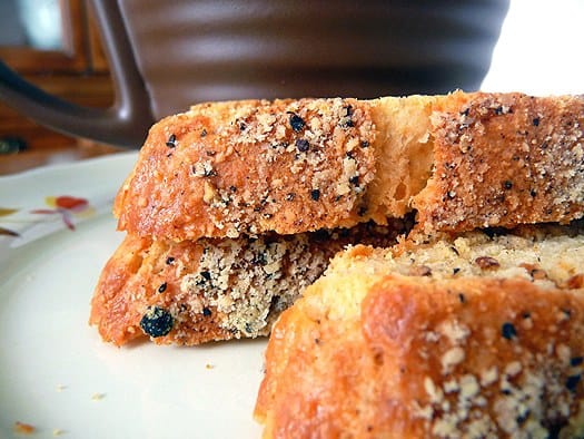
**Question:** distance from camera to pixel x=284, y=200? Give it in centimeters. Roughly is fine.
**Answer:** Approximately 16 centimeters.

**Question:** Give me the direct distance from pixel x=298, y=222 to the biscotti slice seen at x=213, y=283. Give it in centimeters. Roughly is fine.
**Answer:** Straight line: 2 centimeters.

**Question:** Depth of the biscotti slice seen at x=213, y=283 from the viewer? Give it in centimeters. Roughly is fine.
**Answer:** About 17 centimeters.

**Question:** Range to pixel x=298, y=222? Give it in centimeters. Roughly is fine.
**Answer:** 16 centimeters, roughly.

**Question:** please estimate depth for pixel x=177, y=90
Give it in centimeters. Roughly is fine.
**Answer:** That's 23 centimeters.

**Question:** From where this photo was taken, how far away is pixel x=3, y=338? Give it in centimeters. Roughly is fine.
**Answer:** Around 17 centimeters.

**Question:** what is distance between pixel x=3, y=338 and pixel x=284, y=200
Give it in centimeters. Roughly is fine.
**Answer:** ~6 centimeters

